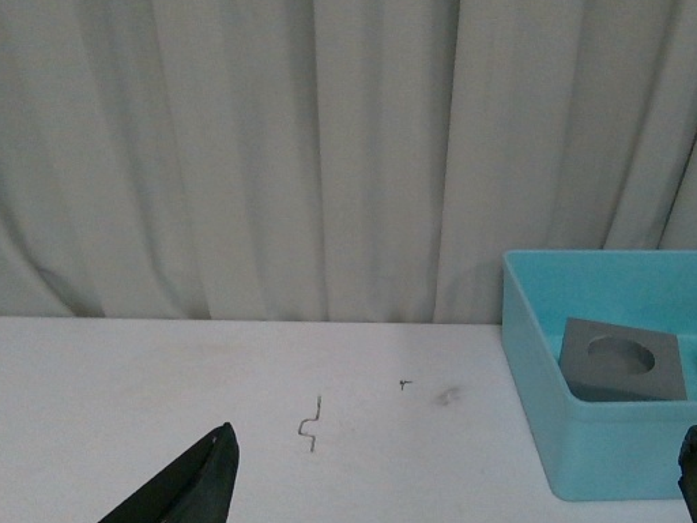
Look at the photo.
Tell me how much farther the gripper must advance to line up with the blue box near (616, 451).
around 202 mm
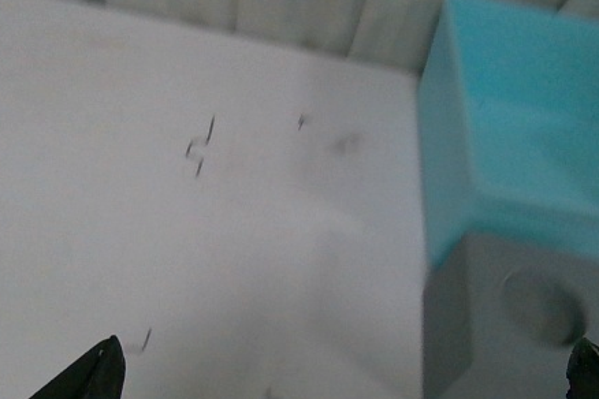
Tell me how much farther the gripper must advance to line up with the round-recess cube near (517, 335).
around 151 mm
